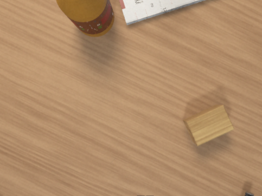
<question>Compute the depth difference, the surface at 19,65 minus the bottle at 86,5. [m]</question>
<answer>0.099 m</answer>
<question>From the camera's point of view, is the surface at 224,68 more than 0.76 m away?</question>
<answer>No</answer>
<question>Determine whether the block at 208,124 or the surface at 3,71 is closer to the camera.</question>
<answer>The block at 208,124</answer>
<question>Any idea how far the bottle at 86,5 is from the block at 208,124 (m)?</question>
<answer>0.199 m</answer>
